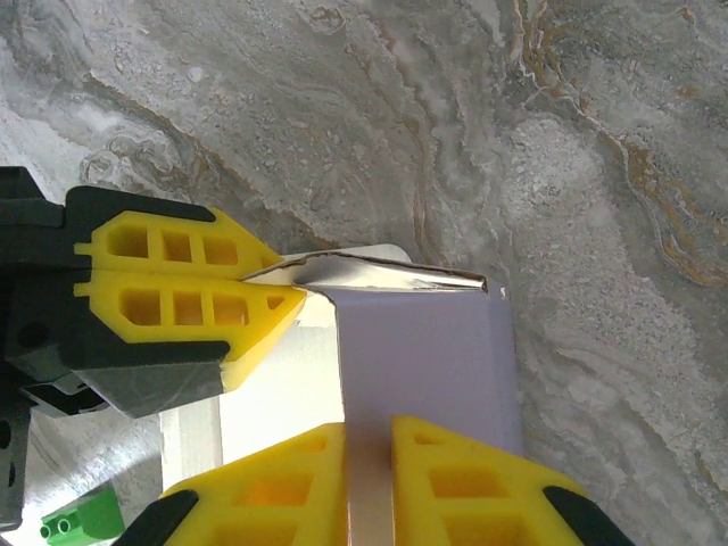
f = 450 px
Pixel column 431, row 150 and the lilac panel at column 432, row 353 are 0.177 m apart.
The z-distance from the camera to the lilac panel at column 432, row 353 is 0.102 m.
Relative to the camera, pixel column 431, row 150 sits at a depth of 0.254 m.
